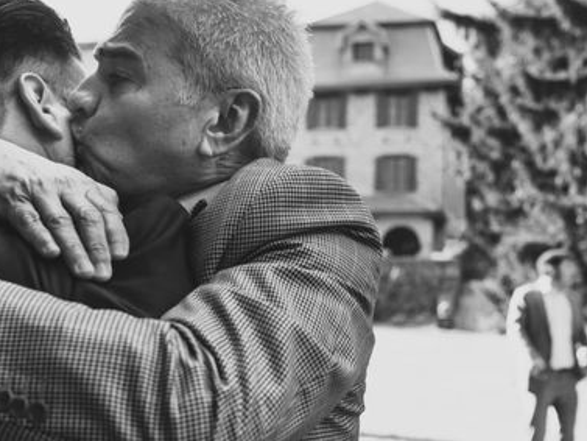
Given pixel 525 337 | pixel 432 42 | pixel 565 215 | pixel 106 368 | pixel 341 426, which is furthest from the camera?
pixel 432 42

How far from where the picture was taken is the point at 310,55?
6.03 feet

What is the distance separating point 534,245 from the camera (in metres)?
21.0

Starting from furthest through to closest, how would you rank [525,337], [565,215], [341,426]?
1. [565,215]
2. [525,337]
3. [341,426]

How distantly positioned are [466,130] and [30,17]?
95.4 ft

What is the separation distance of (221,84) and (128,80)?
0.55ft

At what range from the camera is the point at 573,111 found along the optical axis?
2407 centimetres

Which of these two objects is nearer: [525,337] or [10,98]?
[10,98]

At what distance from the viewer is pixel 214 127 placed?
174cm

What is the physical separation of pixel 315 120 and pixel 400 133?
169 inches

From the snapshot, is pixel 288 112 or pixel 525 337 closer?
pixel 288 112

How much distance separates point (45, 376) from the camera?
116 cm

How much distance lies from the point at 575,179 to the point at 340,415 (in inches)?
909

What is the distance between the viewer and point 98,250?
1.32m

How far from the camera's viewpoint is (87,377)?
3.77 ft

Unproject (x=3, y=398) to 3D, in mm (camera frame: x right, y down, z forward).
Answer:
(-351, 215, 1160)

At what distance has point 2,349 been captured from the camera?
117cm

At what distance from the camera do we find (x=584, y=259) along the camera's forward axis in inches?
897

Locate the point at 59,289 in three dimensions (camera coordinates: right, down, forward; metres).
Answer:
(-0.32, 0.09, 1.31)

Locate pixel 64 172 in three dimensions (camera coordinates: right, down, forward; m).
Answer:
(-0.34, -0.07, 1.45)

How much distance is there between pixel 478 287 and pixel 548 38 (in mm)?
8768

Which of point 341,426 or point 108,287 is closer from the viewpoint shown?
point 108,287

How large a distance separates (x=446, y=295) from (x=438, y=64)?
13006 millimetres
